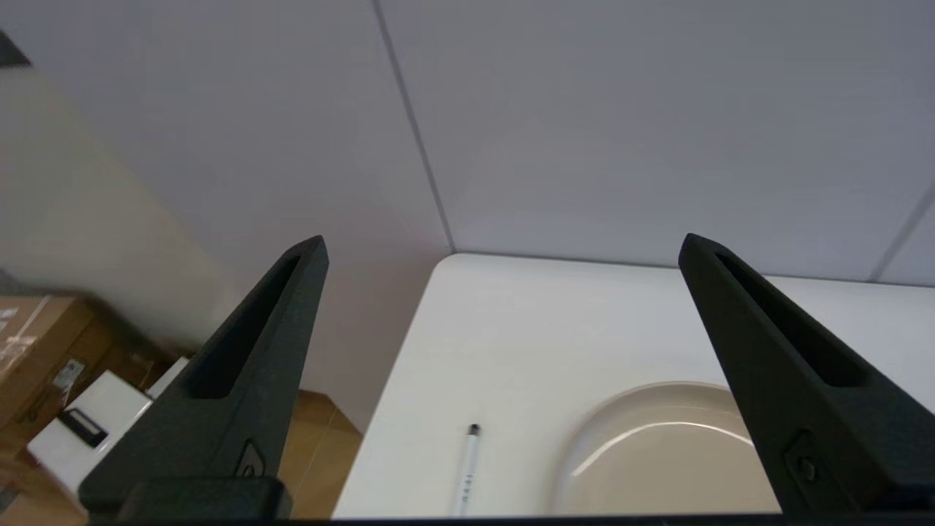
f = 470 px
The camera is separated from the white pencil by 38.0 centimetres.
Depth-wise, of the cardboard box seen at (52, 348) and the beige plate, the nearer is the beige plate.
